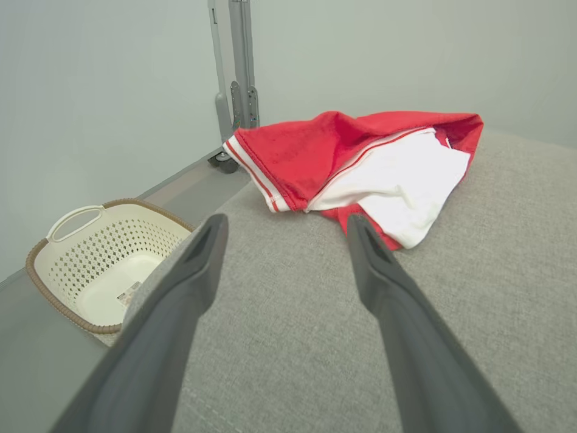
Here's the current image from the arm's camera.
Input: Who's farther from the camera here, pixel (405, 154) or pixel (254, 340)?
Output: pixel (405, 154)
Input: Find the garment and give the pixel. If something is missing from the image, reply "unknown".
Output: (364, 165)
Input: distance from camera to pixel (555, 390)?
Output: about 17.0cm
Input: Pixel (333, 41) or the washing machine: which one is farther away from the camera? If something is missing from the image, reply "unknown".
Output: unknown
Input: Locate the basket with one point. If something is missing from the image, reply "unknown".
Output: (103, 266)
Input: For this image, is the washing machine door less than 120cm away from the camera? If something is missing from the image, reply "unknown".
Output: unknown
